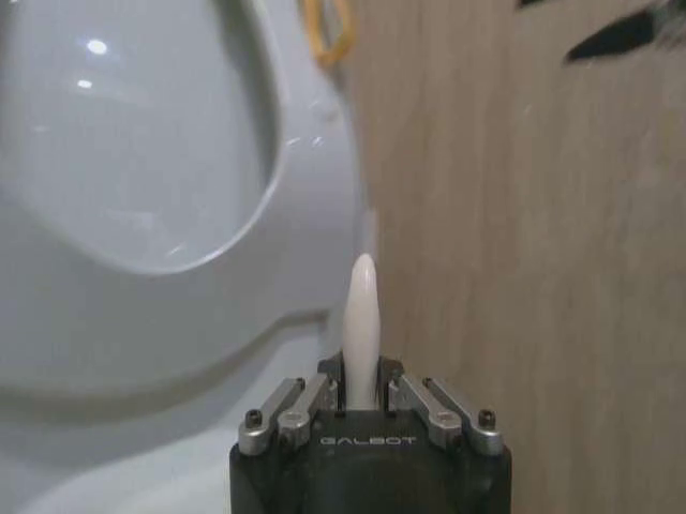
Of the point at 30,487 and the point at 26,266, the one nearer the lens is the point at 26,266.
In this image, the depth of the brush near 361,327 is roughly 18 cm.
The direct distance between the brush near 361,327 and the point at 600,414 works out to 47 cm.
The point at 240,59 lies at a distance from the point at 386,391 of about 30 cm.
